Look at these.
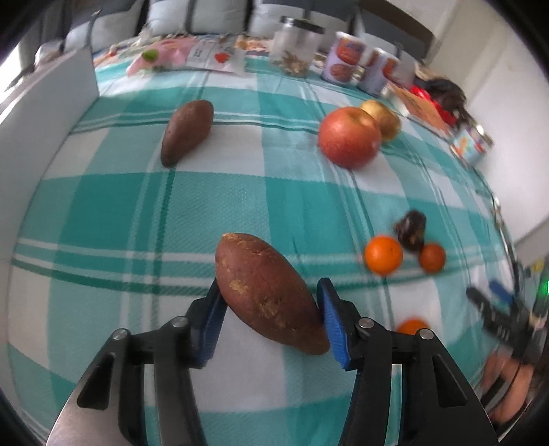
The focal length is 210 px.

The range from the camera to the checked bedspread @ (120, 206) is 13.7 cm.
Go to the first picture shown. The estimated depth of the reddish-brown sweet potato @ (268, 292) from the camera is 9.1 cm.
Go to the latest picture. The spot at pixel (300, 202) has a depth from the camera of 17.4 cm.
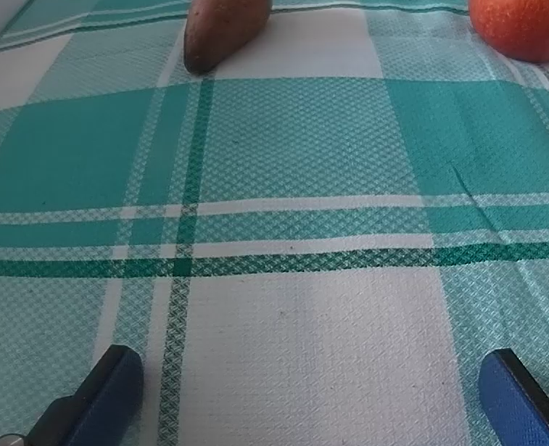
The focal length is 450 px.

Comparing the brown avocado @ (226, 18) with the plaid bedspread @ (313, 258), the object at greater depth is the brown avocado.
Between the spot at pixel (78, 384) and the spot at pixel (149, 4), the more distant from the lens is the spot at pixel (149, 4).
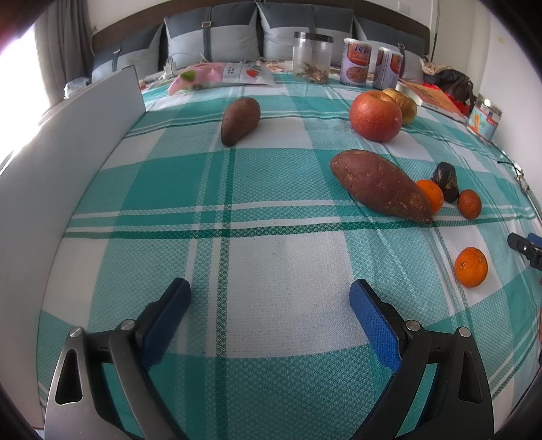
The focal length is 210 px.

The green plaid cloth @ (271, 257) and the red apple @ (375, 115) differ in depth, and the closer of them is the green plaid cloth.
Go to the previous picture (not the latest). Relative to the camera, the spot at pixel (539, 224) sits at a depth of 13.8 cm.
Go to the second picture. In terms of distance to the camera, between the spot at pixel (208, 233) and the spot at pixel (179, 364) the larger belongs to the spot at pixel (208, 233).
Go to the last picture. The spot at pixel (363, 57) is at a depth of 31.3 cm.
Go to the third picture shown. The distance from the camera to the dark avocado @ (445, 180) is 15.0 cm.
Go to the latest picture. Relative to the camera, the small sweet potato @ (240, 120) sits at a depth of 19.5 cm.
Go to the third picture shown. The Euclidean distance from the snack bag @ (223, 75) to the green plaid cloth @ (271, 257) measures 37.1 cm.
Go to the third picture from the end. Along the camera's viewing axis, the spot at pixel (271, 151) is 19.8 cm out.
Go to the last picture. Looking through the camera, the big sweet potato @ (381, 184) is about 13.0 cm away.
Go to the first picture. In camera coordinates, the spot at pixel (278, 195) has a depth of 17.3 cm.
